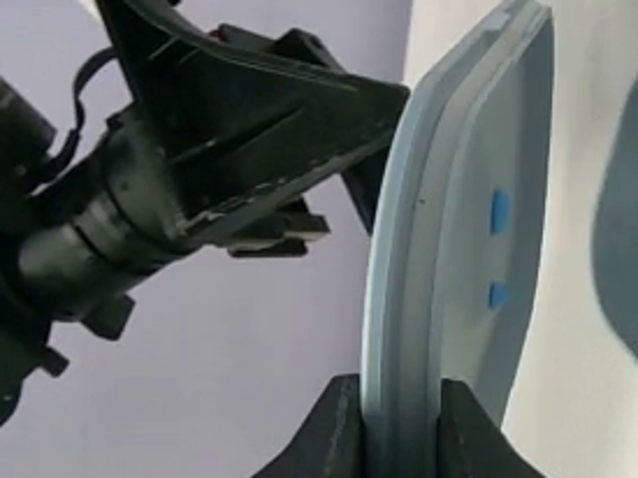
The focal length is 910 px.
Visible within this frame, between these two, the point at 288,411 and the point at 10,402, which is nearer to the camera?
the point at 10,402

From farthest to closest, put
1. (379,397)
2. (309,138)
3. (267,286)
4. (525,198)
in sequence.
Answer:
(267,286) > (309,138) > (525,198) > (379,397)

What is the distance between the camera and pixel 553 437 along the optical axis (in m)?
0.42

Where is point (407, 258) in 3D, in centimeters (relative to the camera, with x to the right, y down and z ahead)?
(1.3, 0.3, 12.8)

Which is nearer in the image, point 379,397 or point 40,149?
point 379,397

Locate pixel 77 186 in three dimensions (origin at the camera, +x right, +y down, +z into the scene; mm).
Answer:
(-93, -20, 367)

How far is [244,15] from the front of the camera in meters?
0.76

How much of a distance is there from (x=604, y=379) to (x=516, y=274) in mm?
207

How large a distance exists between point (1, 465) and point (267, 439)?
22.8cm

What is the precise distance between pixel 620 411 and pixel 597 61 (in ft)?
0.53

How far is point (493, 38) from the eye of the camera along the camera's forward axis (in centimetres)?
16.7

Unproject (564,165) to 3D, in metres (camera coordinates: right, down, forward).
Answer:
(0.120, -0.036, 0.437)

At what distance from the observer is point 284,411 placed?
83.5 centimetres

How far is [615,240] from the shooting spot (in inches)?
12.39

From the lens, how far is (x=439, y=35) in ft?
2.16

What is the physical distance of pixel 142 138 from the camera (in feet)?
0.99

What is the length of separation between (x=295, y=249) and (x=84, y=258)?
0.277ft

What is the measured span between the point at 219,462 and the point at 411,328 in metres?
0.74

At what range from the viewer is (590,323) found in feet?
1.30

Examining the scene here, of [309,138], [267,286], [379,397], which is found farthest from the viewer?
[267,286]

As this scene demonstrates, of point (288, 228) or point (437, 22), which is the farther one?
point (437, 22)

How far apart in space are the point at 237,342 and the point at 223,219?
53.4 centimetres

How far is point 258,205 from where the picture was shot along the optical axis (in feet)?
0.96
